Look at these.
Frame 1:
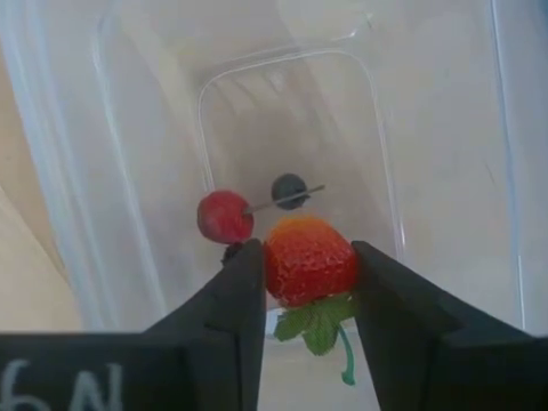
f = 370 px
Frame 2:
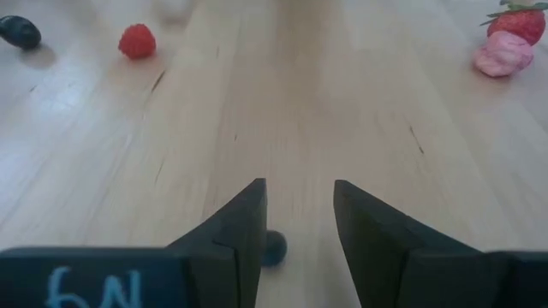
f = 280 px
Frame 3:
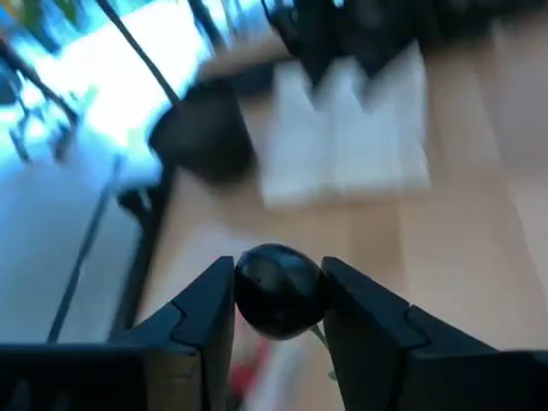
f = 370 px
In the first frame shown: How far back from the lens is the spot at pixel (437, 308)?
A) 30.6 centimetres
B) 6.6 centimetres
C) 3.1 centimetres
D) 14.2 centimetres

B

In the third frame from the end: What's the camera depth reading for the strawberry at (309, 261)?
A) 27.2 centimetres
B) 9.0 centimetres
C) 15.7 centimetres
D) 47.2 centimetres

B

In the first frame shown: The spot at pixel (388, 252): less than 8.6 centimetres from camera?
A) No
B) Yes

A

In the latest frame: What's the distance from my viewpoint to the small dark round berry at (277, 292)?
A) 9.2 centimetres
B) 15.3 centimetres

A

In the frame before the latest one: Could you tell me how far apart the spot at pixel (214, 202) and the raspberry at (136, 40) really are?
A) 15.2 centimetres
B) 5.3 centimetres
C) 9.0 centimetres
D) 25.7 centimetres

A

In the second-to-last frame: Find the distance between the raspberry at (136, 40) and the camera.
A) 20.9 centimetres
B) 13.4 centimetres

A

